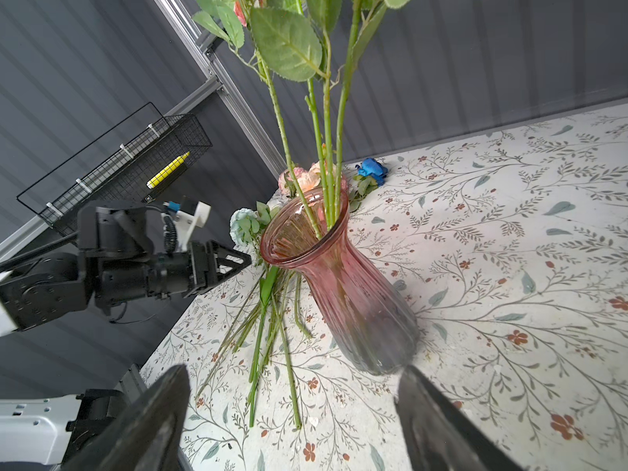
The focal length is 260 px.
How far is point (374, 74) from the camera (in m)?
0.598
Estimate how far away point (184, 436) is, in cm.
44.3
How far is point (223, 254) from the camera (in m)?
0.414
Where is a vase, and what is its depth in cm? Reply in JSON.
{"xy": [371, 319], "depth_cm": 28.1}
